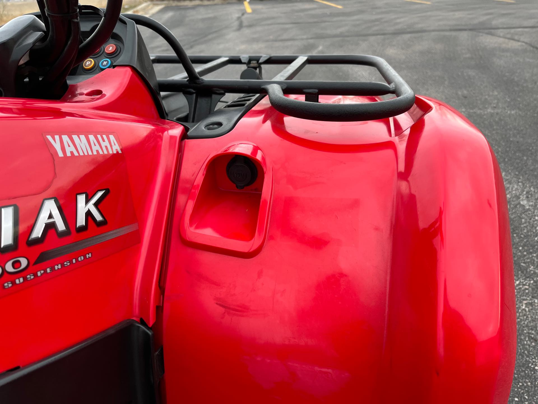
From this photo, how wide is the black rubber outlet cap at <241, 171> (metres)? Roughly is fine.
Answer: 0.04 metres
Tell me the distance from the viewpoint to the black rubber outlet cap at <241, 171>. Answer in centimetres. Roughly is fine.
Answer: 59 centimetres
